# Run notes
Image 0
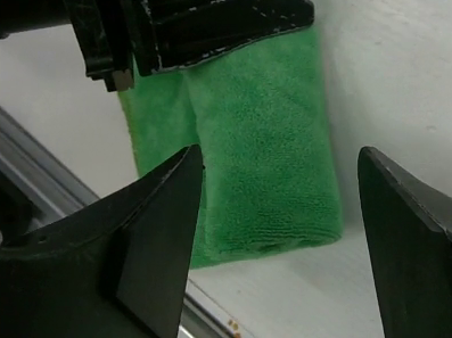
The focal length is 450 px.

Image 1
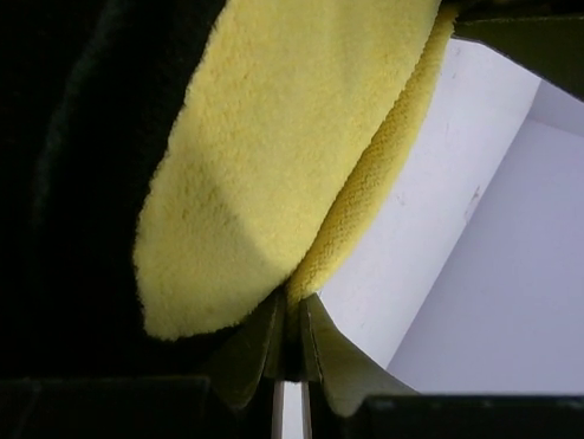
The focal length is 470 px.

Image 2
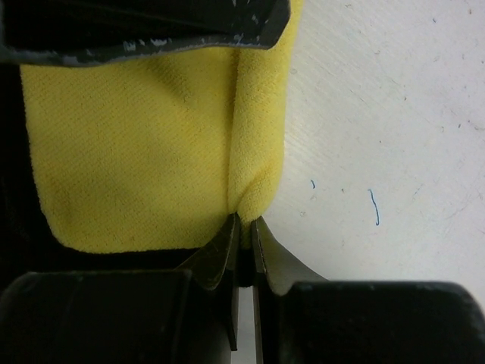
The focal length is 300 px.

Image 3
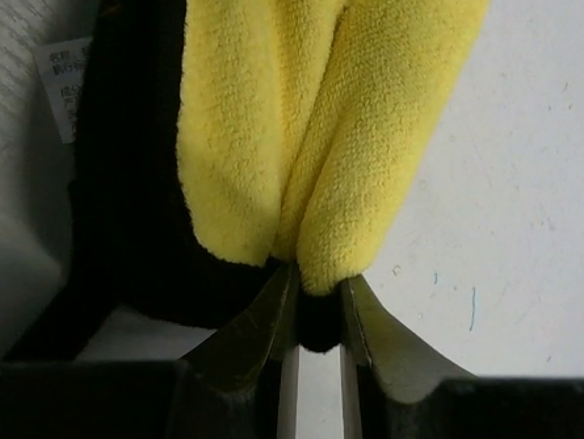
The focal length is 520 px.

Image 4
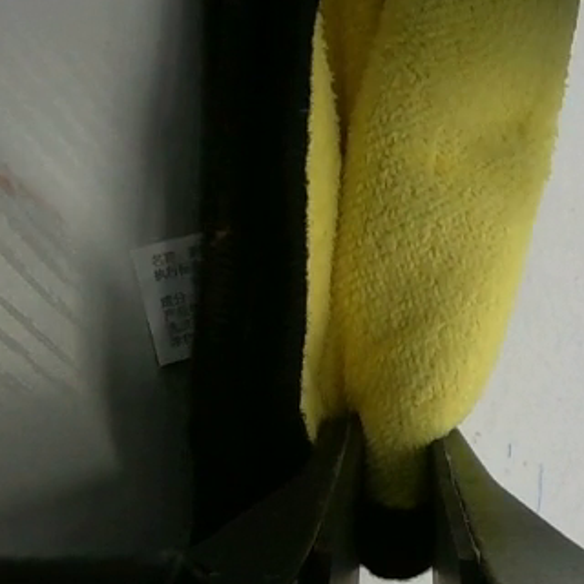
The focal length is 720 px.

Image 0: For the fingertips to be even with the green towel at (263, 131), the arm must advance 1.3 in.
